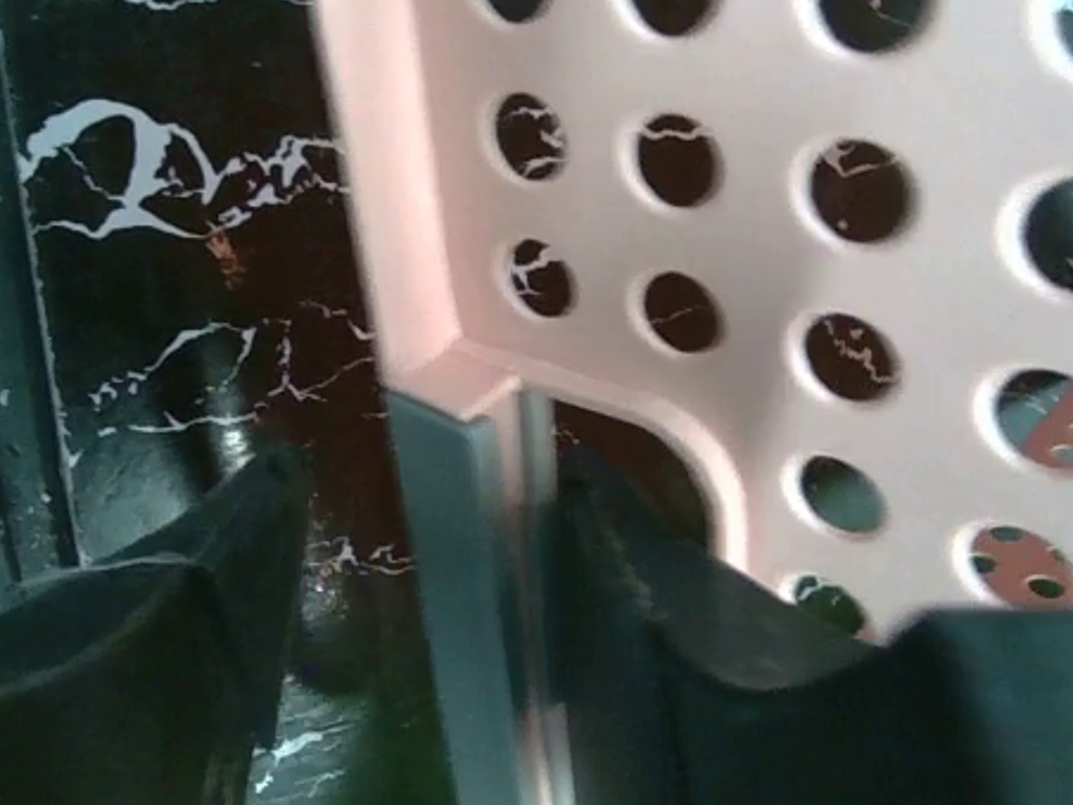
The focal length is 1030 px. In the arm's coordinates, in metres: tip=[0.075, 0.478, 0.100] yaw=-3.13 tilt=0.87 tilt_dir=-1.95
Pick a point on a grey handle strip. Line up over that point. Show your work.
Grey handle strip: pixel (478, 644)
Spot straight below the gripper: (422, 467)
Offset right in the picture ≈ -0.003 m
Offset up in the picture ≈ -0.017 m
Picture right, in the arm's axes = (cos(yaw), sin(yaw)) = (cos(-3.13), sin(-3.13)) = (-1.000, -0.012)
Picture up, in the arm's axes = (-sin(yaw), cos(yaw)) = (0.012, -1.000)
Move = offset right × picture right + offset up × picture up = -0.003 × (-1.000, -0.012) + (-0.017) × (0.012, -1.000) = (0.003, 0.017) m
Goal = tip + move = (0.075, 0.478) + (0.003, 0.017) = (0.078, 0.495) m
Length of the move = √(0.003² + 0.017²) = 0.017 m
Already lined up (within 0.02 m)? 0.017 < 0.02, so yes
